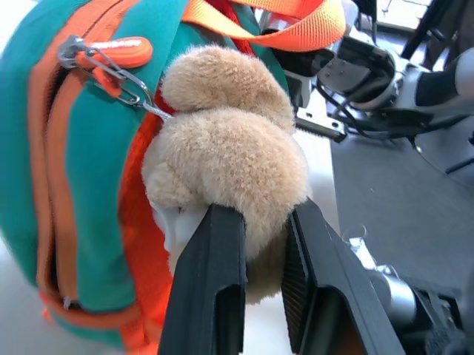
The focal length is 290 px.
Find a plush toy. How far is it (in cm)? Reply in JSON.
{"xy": [227, 151], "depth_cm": 7.6}
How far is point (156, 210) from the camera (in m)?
0.091
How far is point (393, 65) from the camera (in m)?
0.279
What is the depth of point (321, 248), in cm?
6.6
